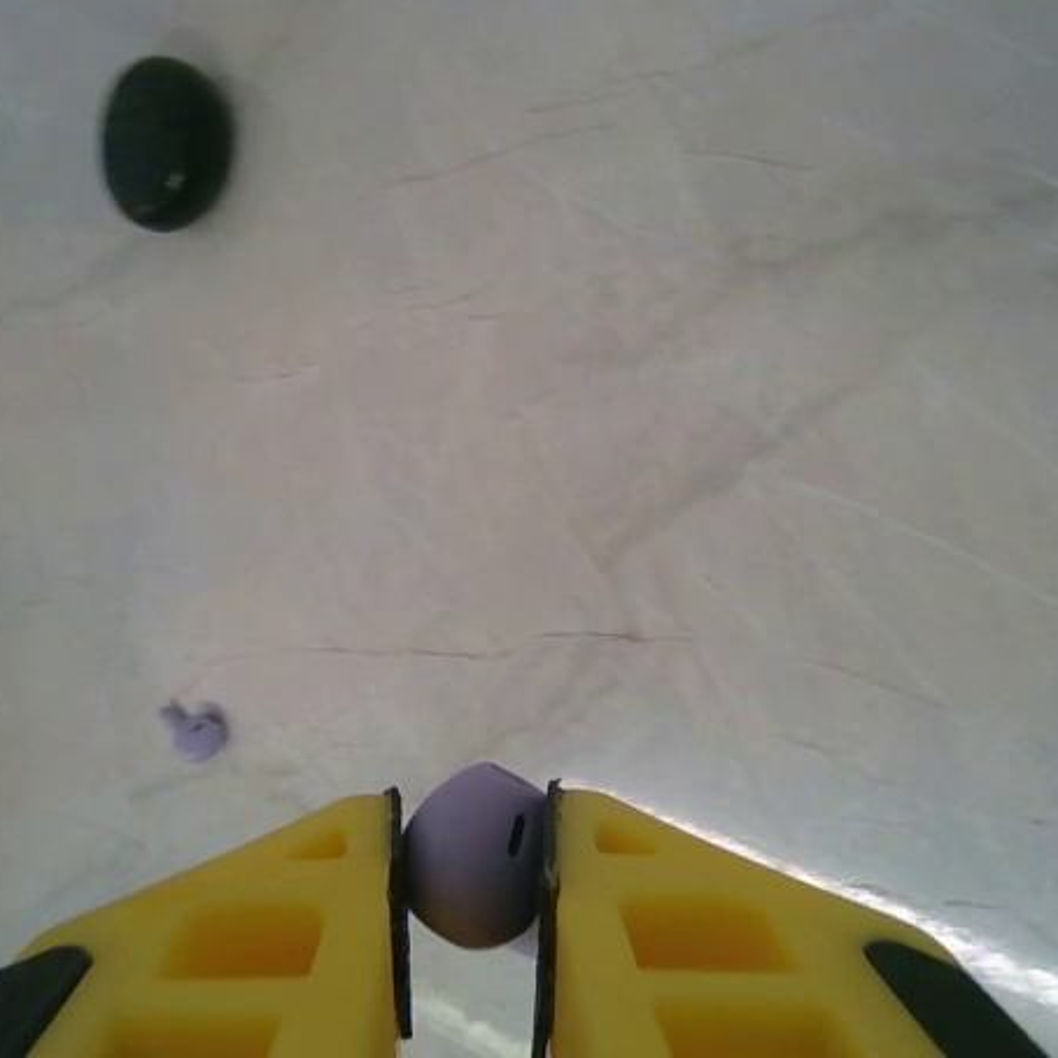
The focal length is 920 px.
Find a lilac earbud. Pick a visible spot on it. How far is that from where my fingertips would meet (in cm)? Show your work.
Where the fingertips would meet: pixel (472, 847), depth: about 9.3 cm
Lilac earbud: pixel (476, 830), depth: about 8.3 cm
Forward = object depth - fingertip depth = 8.3 - 9.3 = -1.0 cm
Right of the fingertips: about 0.0 cm
Down from the fingertips: about -0.5 cm
Total distance = sqrt(forward^2 + right^2 + down^2) = sqrt((-1.0)^2 + 0.0^2 + (-0.5)^2) = 1.1 cm
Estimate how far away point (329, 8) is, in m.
0.240
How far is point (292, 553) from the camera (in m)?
0.271
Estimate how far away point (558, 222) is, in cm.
20.3
